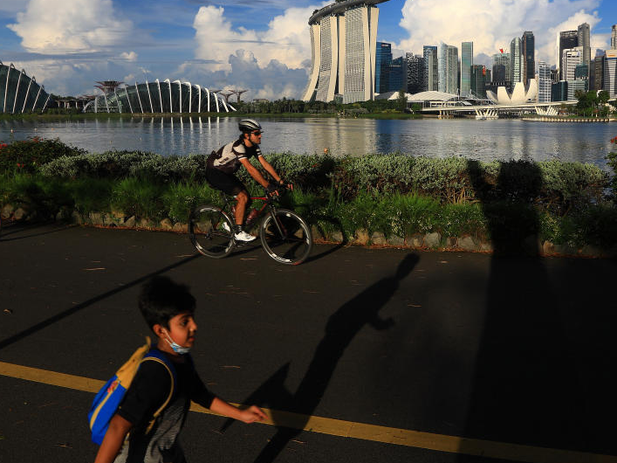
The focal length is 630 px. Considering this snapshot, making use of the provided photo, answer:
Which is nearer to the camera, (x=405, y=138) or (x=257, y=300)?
(x=257, y=300)

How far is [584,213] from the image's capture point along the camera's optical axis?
301 inches

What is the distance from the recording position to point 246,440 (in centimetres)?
346

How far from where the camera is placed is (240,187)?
8259 millimetres

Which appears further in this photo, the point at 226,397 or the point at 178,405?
the point at 226,397

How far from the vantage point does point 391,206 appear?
27.8ft

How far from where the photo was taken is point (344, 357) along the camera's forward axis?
460cm

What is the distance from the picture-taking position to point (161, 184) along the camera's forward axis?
11797mm

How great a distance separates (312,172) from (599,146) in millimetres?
28658

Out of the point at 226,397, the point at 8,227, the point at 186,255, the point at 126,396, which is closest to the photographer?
the point at 126,396

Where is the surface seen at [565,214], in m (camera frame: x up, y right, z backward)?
(0.25, 3.79, -9.04)

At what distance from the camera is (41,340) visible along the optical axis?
5093mm

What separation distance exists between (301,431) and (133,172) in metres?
9.90

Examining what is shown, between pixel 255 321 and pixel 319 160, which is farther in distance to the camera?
pixel 319 160

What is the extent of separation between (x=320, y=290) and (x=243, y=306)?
0.88 m

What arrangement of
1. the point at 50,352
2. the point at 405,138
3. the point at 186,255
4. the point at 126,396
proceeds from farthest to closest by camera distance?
1. the point at 405,138
2. the point at 186,255
3. the point at 50,352
4. the point at 126,396

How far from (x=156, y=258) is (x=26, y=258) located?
1.66 metres

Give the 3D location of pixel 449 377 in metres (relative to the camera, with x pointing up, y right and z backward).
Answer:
(-0.99, 0.96, -4.18)

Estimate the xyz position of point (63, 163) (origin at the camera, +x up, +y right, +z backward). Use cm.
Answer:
(135, -489, -1303)

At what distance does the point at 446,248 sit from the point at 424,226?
1.32ft

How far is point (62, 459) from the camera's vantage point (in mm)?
3299

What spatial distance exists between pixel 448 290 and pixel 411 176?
13.3 feet

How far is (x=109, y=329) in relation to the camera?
5318mm
